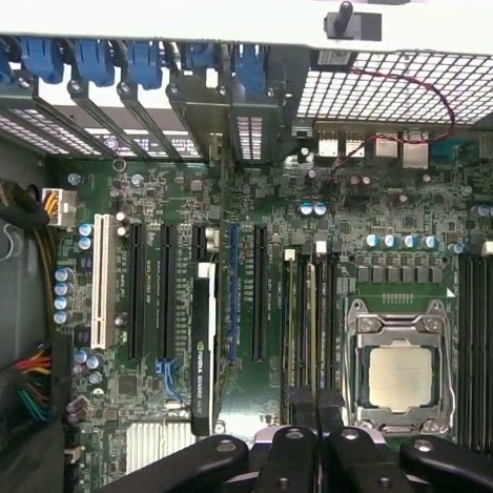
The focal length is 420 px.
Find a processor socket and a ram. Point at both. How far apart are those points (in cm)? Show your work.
Processor socket: pixel (399, 376), depth ~ 28.1 cm
Ram: pixel (310, 325), depth ~ 28.3 cm
Difference across the image ~ 6.9 cm
Depth difference = 28.3 - 28.1 = 0.2 cm
Distance = sqrt(difference across the image**2 + depth difference**2) = sqrt(6.9**2 + 0.2**2) = 6.9 cm
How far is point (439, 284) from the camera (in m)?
0.292
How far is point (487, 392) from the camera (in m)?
0.289
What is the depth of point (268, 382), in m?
0.282
